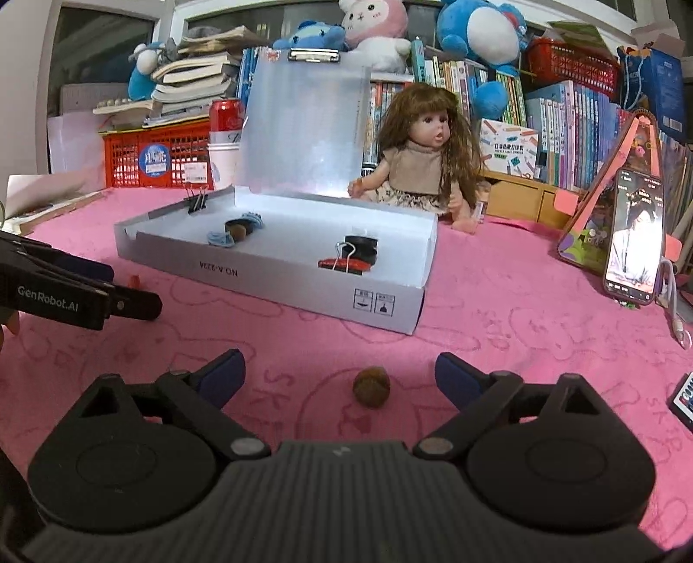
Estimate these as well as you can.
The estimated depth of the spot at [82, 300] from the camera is 0.12 m.
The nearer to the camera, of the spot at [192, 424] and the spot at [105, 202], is the spot at [192, 424].
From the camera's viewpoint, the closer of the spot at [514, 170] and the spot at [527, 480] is the spot at [527, 480].
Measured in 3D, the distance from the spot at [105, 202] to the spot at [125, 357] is 0.52 m.
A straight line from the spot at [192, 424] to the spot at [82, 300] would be 0.11 m long.
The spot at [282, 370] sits 0.17 m from the camera.
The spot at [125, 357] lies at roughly 0.16 m from the camera.
